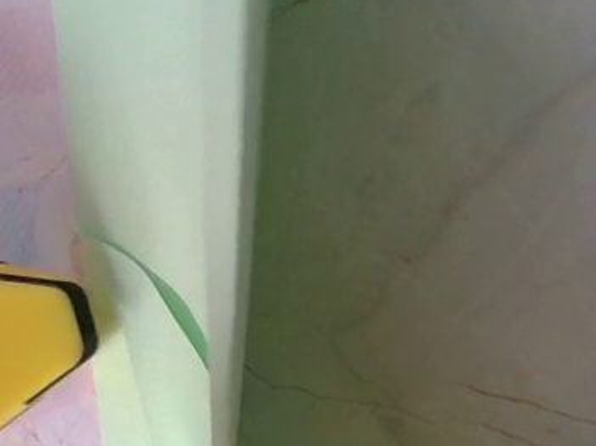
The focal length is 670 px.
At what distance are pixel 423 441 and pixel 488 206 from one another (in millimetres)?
32

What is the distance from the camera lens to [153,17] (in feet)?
0.340

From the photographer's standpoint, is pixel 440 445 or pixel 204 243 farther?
pixel 204 243

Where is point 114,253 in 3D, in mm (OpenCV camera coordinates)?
(-37, 6, 131)

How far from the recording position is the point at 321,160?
0.086m

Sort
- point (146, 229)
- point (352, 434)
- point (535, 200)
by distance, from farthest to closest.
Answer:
point (146, 229) > point (352, 434) > point (535, 200)

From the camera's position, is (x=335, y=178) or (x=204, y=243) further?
(x=204, y=243)

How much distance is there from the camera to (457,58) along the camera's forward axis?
0.228 ft

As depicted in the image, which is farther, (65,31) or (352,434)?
(65,31)

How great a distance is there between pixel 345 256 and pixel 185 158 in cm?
3.4

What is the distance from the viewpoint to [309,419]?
0.099 metres

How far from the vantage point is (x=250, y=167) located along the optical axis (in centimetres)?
9.5

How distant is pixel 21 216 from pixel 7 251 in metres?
0.021

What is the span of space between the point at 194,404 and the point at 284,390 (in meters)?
0.026

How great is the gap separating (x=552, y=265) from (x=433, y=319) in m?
0.016

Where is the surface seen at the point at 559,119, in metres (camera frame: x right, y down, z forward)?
(0.023, -0.009, 0.064)

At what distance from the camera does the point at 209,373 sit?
112mm

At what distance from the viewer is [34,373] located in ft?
0.377

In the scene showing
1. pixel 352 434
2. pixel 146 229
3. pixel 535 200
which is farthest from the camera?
pixel 146 229

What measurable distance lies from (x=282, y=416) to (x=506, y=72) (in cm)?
6.2

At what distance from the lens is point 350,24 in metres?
0.078

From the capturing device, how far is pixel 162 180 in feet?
0.367

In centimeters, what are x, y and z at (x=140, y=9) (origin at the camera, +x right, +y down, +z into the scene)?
(-2.5, -3.4, 10.5)
